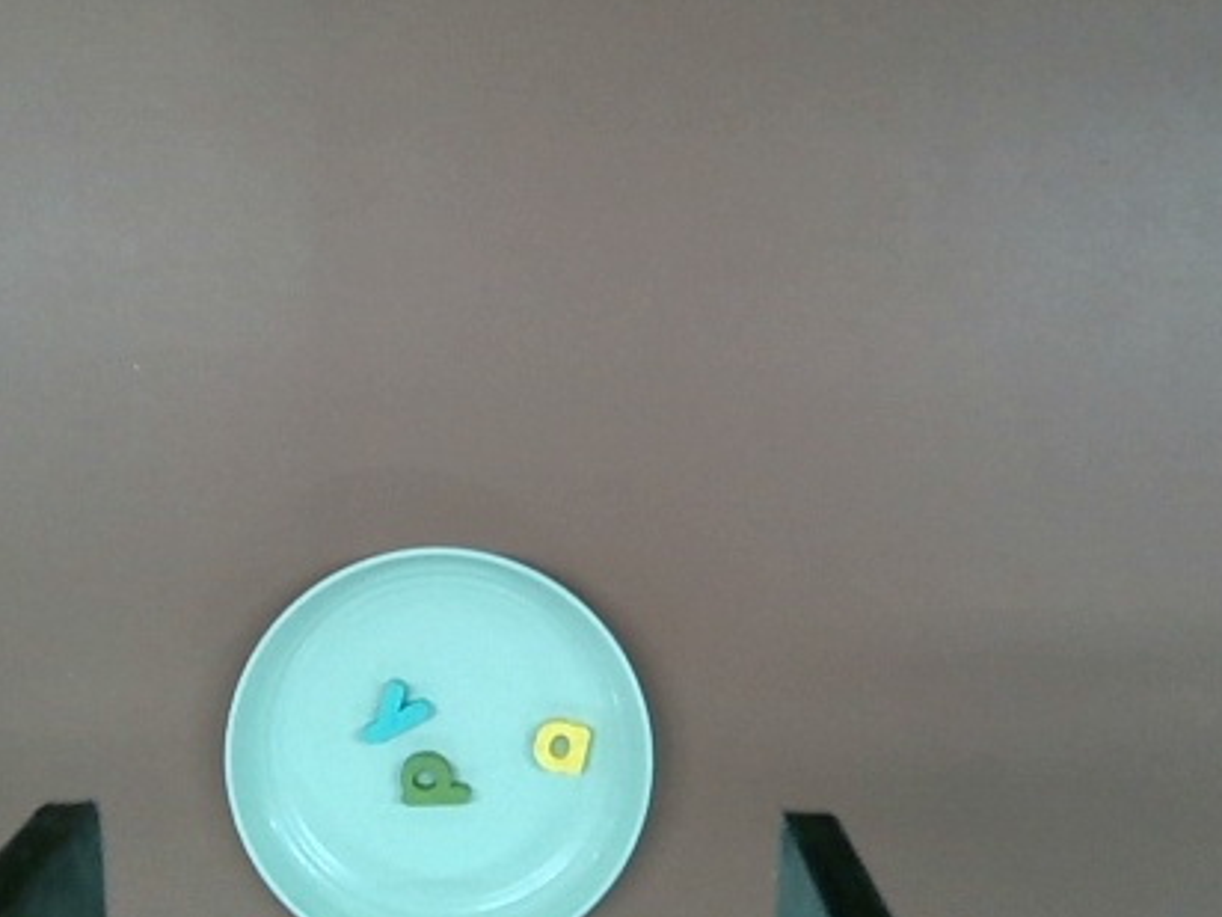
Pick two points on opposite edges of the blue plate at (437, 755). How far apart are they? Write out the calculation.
True span ≈ 19.7 cm
Opposite edges: (226, 759), (651, 759)
Apparent span = 651 - 226 = 425 px
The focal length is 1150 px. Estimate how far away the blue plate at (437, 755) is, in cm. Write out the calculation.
Distance = focal length * true span / apparent span = 1150 * 19.7 / 425 = 53.3 cm
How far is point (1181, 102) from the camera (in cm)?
53.6
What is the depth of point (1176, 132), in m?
0.536
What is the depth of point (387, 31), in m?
0.543
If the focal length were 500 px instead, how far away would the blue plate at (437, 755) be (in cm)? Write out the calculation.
Distance = focal length * true span / apparent span = 500 * 19.7 / 425 = 23.2 cm
